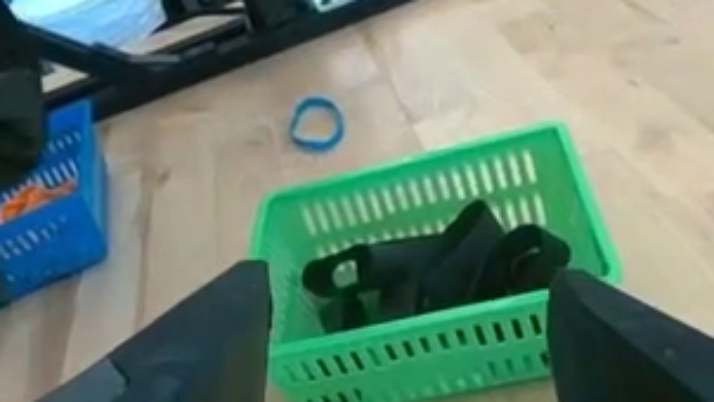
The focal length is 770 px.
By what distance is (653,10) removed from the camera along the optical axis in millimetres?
535

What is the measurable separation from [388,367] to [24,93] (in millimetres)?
169

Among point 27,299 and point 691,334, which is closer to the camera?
point 691,334

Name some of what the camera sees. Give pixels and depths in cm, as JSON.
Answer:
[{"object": "green basket", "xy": [426, 289], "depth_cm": 32.7}]

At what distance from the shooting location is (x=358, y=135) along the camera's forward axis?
526 mm

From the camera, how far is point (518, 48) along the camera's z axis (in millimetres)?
555

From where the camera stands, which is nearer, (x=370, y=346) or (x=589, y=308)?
(x=589, y=308)

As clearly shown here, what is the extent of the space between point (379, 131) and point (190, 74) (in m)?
0.247

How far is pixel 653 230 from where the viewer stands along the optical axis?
1.198ft

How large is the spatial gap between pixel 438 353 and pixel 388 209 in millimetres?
88

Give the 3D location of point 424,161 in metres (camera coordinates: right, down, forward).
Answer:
(0.031, -0.018, 0.354)

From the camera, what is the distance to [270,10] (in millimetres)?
685

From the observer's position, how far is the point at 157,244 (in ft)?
1.621

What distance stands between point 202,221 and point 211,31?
28.5cm

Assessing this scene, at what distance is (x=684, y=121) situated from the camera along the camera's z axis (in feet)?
1.390

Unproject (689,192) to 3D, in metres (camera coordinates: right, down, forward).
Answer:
(0.163, -0.004, 0.378)

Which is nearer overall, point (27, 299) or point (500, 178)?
point (500, 178)

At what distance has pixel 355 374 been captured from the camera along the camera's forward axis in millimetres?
309
